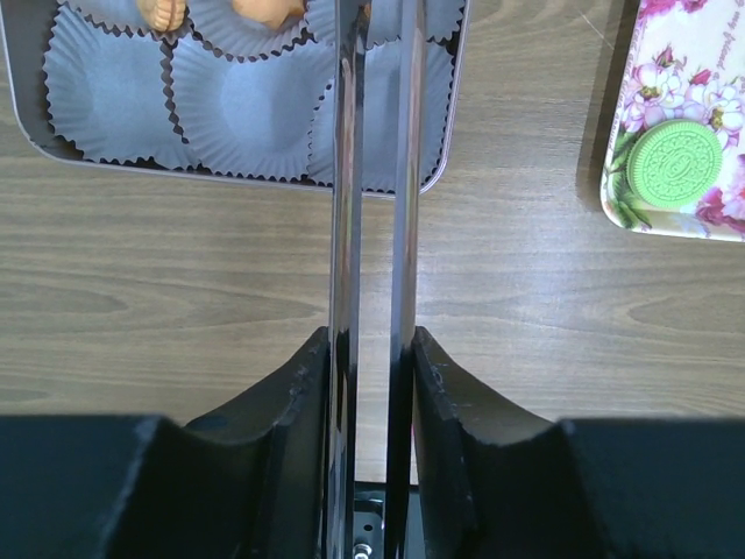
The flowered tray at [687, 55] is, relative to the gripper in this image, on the right.
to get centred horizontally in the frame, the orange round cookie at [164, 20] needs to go right.
